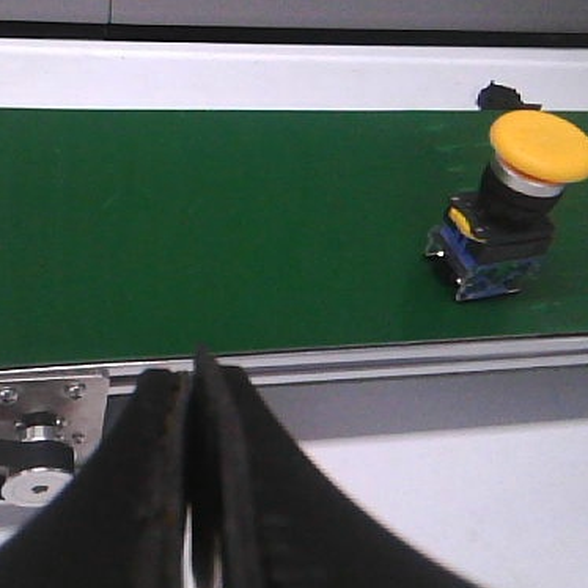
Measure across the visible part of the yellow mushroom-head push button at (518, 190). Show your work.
Real size ~ 8.1 cm
Opposite edges: (456, 299), (560, 118)
Size in pixels = sqrt((560 - 456)**2 + (299 - 118)**2) = 209 px
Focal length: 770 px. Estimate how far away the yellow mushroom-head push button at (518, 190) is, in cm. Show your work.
Depth = focal length * real size / size in pixels = 770 * 8.1 / 209 = 29.8 cm
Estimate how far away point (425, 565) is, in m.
0.067
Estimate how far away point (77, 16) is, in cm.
54.0
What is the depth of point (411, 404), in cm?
36.6
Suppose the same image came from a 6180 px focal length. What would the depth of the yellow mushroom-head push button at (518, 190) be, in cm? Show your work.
Depth = focal length * real size / size in pixels = 6180 * 8.1 / 209 = 239.5 cm
